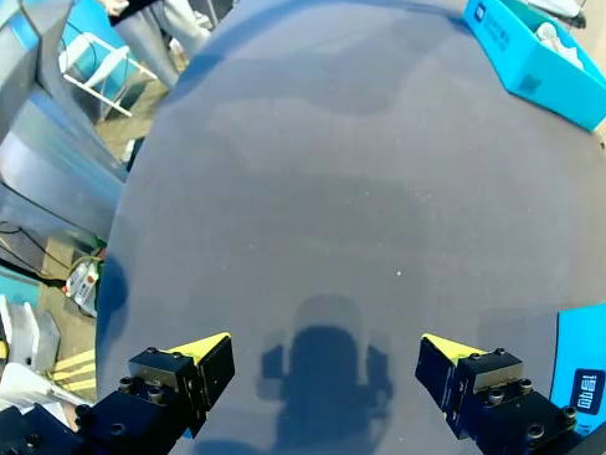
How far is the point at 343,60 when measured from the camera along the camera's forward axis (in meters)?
0.384

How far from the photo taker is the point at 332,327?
0.248 metres

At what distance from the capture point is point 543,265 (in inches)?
9.21

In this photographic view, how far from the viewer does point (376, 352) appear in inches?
9.20

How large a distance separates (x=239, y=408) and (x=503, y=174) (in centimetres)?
44.9

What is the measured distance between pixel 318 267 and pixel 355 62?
1.153 ft

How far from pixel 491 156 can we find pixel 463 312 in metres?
0.229

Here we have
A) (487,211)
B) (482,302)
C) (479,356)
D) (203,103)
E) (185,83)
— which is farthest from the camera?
(185,83)

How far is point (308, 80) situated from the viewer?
0.371 meters

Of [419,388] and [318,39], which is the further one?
[318,39]

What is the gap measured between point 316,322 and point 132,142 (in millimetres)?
1179

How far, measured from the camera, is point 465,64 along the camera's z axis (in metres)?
0.371

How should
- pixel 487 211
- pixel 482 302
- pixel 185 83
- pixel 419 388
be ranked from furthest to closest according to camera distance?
pixel 185 83 → pixel 487 211 → pixel 482 302 → pixel 419 388

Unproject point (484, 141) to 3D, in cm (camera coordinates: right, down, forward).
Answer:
(26.5, -13.4, 30.4)

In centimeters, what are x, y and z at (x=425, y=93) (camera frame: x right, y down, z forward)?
(18.7, -21.6, 34.2)

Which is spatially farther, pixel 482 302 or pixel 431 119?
pixel 431 119

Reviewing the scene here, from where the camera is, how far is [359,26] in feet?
1.410

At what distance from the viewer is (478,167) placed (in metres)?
0.291

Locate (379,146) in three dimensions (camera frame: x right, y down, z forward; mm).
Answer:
(96, -106, 314)

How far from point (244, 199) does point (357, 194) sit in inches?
5.24

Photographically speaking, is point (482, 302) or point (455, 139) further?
point (455, 139)

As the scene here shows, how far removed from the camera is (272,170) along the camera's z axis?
12.47 inches

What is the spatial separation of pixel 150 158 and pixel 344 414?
434mm
